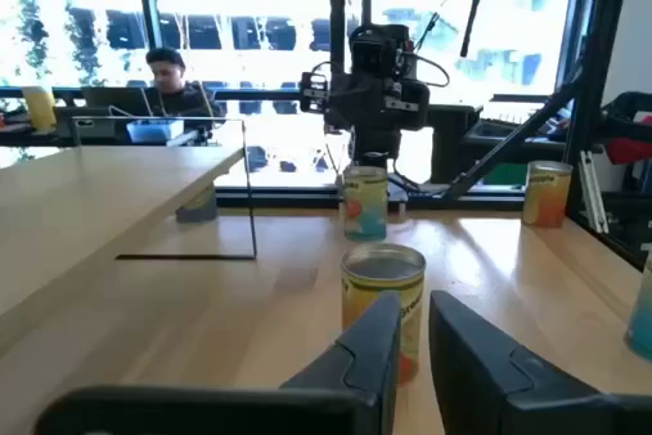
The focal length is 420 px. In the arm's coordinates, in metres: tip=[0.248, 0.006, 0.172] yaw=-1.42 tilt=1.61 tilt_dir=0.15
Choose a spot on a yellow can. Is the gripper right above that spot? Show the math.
Yellow can: pixel (412, 315)
Where the gripper would land: below the picture
Gap right in the picture: about 0.022 m
Gap up in the picture: about 0.183 m
Picture right, in the arm's axes = (cos(yaw), sin(yaw)) = (cos(-1.42), sin(-1.42)) = (0.150, -0.989)
Picture up, in the arm's axes = (-sin(yaw), cos(yaw)) = (0.989, 0.150)
Move = gap right * picture right + gap up * picture up = 0.022 * (0.150, -0.989) + 0.183 * (0.989, 0.150) = (0.184, 0.006) m
New position = tip + move = (0.248, 0.006) + (0.184, 0.006) = (0.432, 0.012) m
Length of the move = sqrt(0.184^2 + 0.006^2) = 0.184 m
Lined up (within 0.02 m)? 0.184 >= 0.02, so no
